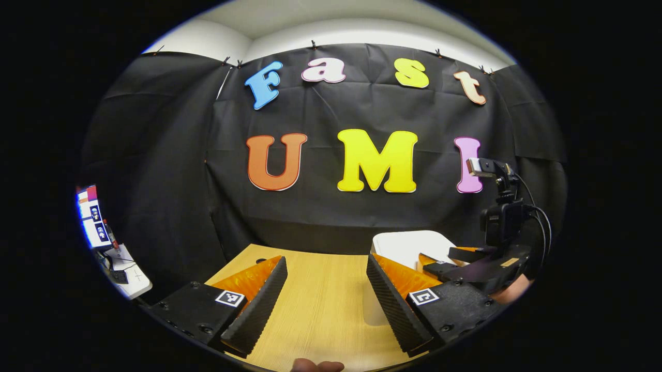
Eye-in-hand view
Q1. distance between pixel <236, 215> and pixel <302, 264>, in millimeters? Roughly is fine.
A1. 412 mm

Q2. Check the photo: how much farther is pixel <367, 177> than pixel <384, 295>, in millimeters? Roughly is fine.
A2. 548 mm

Q3. Guess how far pixel <437, 107> is from the lens. (Unit: millimeters) Roughly is fine.
A3. 567 mm

